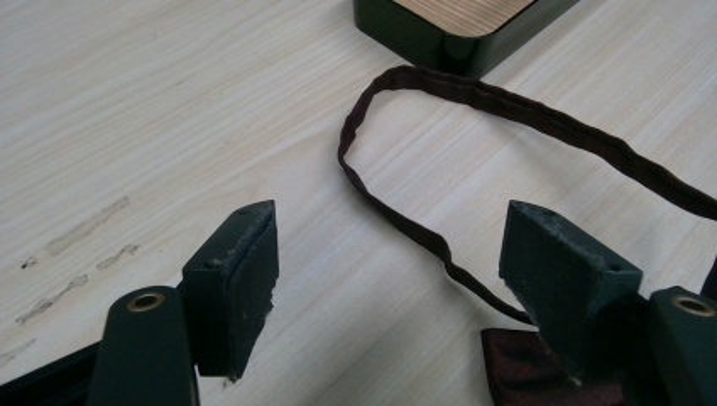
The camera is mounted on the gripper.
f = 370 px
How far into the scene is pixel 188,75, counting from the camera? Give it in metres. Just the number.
0.214

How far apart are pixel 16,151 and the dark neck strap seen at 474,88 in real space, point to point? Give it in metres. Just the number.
0.241

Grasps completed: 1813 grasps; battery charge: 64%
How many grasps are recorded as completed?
1813 grasps

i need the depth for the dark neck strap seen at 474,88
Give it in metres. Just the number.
0.190

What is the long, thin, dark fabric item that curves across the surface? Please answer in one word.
Strap

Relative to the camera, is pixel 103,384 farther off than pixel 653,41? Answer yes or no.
No.

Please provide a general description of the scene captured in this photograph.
Two dark gripper jaws extend over a pale surface with a wood-grain pattern and some worn marks. A dark fabric strap curves across the surface, with a dark reddish piece of material near the right jaw. At the top, part of a dark green object with a wood-patterned inner surface is visible.

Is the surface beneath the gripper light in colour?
Yes, the surface is light in colour.

